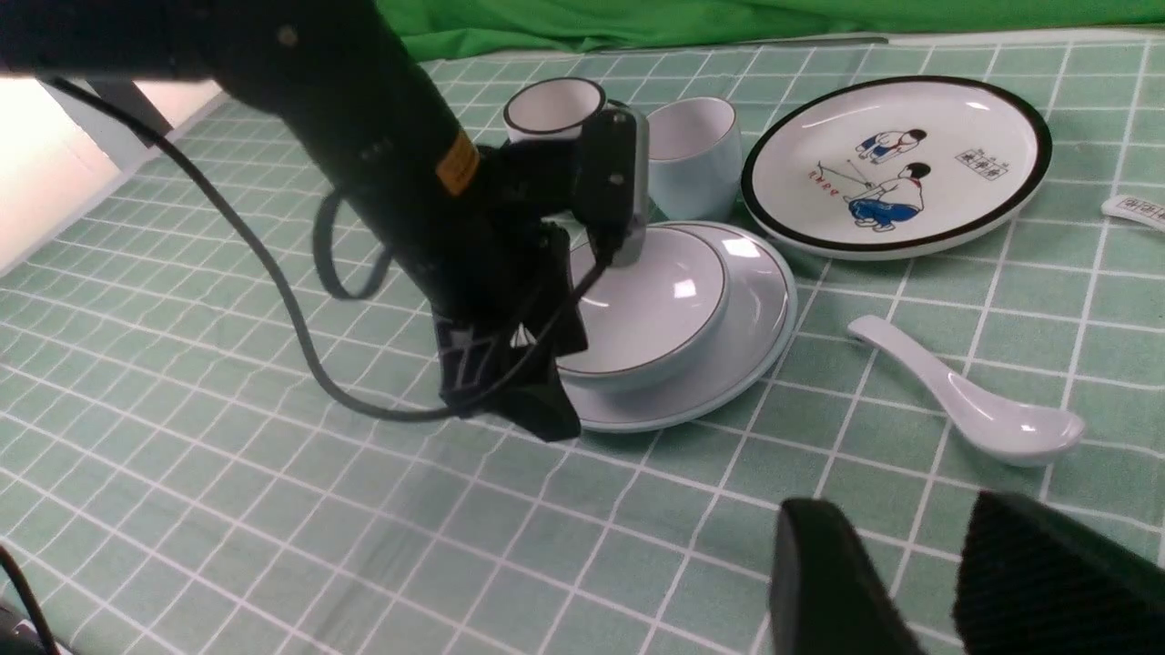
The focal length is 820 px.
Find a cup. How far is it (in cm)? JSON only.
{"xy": [693, 128], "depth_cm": 57.0}
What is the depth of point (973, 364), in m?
0.445
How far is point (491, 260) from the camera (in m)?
0.370
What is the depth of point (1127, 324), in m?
0.432
